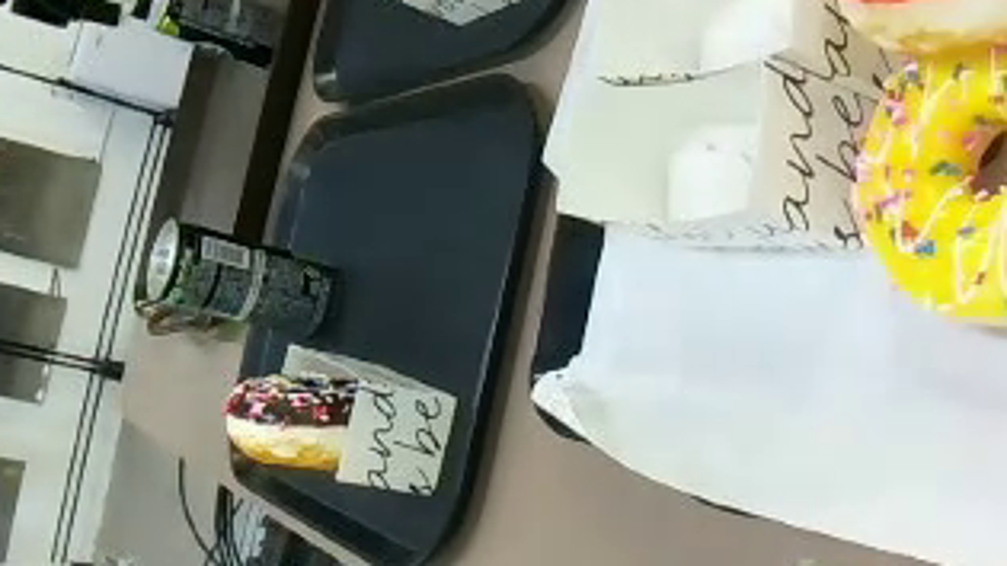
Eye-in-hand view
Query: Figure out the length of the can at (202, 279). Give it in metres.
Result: Approximately 0.117 m
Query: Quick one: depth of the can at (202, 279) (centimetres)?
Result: Approximately 69.6 cm
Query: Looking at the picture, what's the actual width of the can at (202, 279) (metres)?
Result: Approximately 0.052 m
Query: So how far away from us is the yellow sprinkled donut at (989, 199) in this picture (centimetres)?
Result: Approximately 28.6 cm
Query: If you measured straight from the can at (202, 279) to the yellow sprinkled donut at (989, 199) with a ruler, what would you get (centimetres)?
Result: Approximately 50.1 cm
